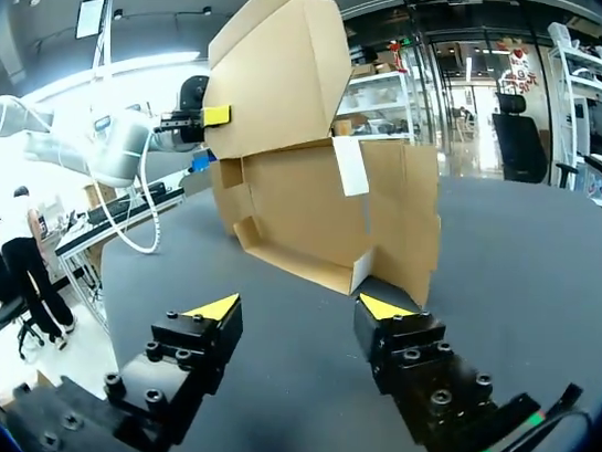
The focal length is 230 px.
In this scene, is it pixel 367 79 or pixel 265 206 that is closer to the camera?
pixel 265 206

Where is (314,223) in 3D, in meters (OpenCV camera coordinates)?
(0.015, -0.003, 0.272)

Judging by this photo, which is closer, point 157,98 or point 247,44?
point 247,44

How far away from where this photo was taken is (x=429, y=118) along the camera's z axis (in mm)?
1953

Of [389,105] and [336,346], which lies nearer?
[336,346]

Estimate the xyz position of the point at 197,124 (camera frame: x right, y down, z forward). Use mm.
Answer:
(-154, -149, 297)

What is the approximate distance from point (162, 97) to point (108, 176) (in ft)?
10.707

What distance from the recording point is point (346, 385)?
128mm

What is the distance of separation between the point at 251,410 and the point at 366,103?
287.1 centimetres

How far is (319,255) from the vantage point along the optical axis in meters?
0.288

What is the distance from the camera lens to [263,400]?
0.125 meters

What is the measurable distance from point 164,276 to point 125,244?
30.9cm

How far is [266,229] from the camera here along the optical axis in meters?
0.350

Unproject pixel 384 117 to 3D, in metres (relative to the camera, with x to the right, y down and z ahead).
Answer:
(1.053, -1.345, 2.555)

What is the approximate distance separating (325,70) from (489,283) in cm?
24.1

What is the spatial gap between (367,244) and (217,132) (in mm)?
240

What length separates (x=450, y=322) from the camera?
0.149 metres

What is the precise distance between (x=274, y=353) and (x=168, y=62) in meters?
3.813

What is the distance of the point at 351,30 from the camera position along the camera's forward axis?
9.562 feet

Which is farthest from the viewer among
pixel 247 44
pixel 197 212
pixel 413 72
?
pixel 413 72

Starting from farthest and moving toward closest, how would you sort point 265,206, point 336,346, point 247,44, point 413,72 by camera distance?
point 413,72, point 265,206, point 247,44, point 336,346

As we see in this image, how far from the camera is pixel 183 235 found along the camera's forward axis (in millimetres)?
455

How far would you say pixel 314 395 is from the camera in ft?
0.412
